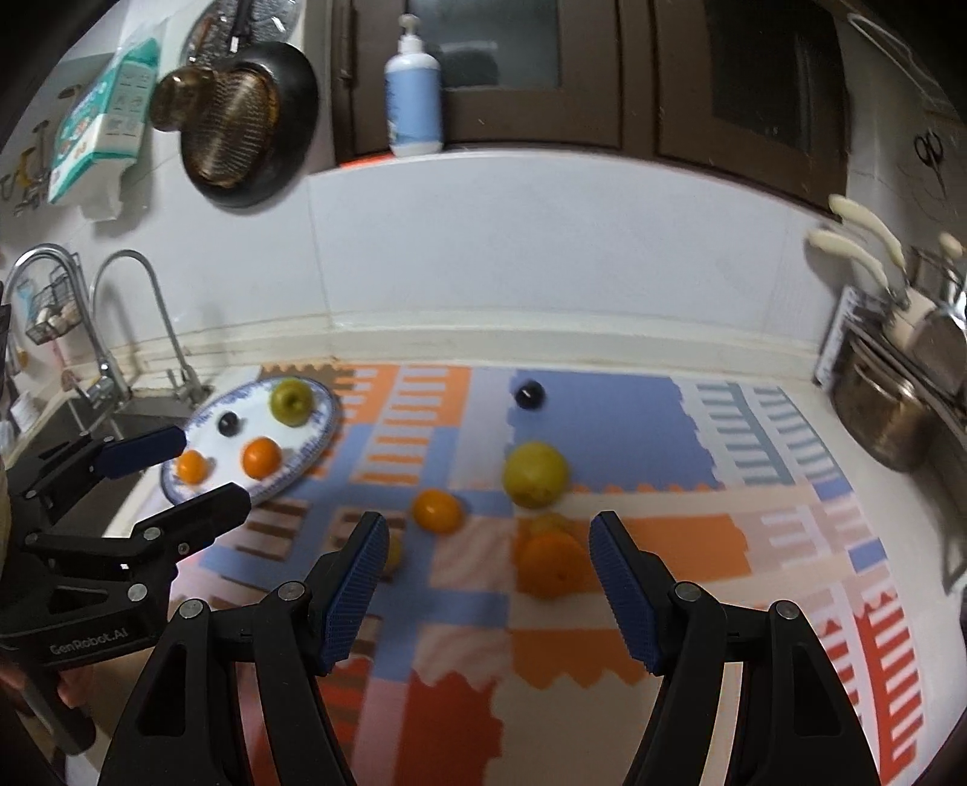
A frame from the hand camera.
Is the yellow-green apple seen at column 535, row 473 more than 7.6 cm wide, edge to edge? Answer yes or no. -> no
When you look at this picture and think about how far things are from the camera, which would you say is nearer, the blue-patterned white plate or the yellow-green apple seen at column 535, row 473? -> the yellow-green apple
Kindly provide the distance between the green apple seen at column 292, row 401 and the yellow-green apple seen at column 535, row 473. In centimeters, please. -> 25.2 cm
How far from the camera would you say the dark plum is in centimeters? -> 36.3 cm
